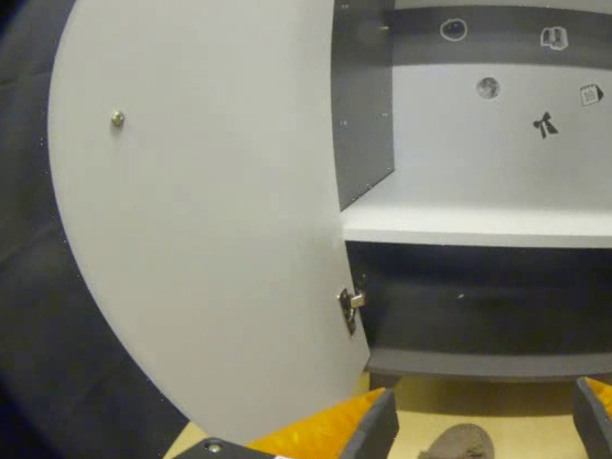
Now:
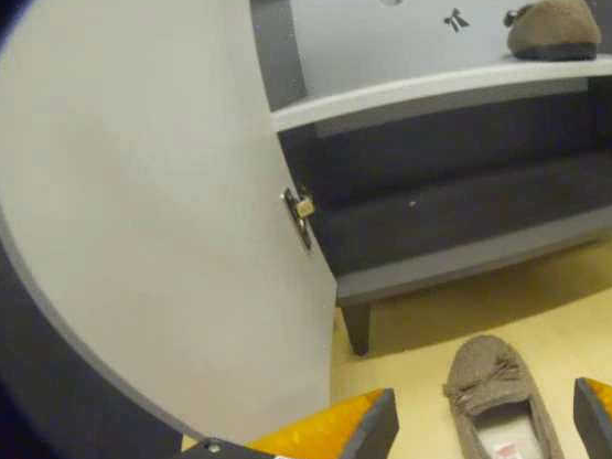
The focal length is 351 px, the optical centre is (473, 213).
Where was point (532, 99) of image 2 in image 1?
hidden
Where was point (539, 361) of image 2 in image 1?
[508, 454]
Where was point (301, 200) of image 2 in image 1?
[356, 294]
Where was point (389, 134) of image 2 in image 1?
hidden
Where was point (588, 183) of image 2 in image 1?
out of view
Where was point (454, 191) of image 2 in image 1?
[502, 292]
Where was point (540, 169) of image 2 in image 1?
[588, 287]
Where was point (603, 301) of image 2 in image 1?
hidden
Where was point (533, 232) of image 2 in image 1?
[547, 358]
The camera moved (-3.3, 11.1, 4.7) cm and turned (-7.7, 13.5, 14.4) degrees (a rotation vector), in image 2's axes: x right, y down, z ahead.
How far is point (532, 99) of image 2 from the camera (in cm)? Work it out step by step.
In image 1: hidden, so can't triangulate
Estimated depth ~ 59.7 cm
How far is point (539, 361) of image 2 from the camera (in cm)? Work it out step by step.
In image 1: (508, 454)
Lens distortion: too large to triangulate
Estimated depth ~ 36.1 cm
